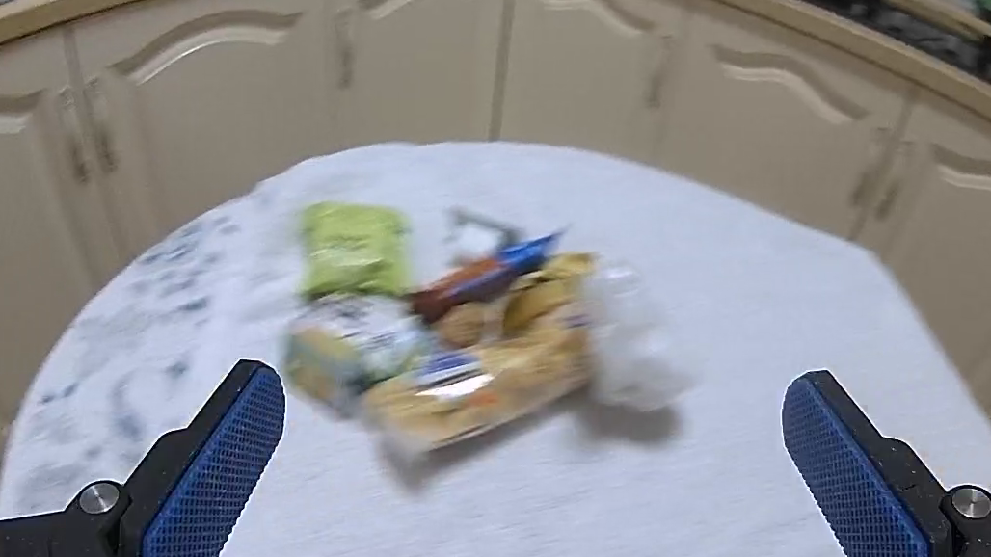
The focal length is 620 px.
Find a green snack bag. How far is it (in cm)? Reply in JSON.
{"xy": [354, 246], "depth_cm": 34.7}
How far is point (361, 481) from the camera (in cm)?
23.2
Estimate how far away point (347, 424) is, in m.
0.255
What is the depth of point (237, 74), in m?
0.908
